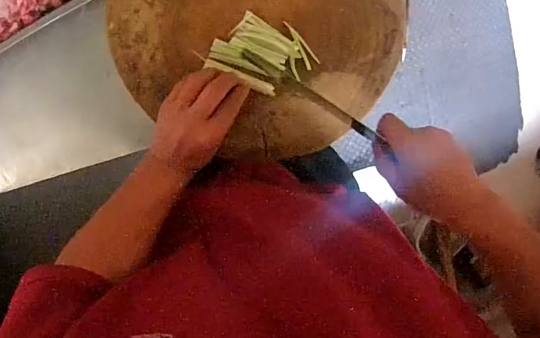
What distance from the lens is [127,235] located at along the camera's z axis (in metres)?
0.399

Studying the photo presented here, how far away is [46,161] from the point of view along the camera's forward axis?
0.610 m

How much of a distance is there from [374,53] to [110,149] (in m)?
0.429

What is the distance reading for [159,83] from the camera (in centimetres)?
48.7

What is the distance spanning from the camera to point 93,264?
37.1cm

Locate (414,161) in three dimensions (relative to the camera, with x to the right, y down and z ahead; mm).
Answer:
(143, -6, 390)

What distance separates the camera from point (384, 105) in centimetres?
133.2

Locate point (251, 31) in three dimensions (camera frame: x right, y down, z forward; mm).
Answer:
(-20, -162, 467)

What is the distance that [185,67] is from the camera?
0.483m

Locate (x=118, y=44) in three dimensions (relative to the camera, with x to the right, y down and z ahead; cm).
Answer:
(-18.2, -15.0, 46.2)

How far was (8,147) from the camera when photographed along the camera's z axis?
58.9 centimetres

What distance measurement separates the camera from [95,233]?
0.395 m

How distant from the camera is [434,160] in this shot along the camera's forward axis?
38.7 cm
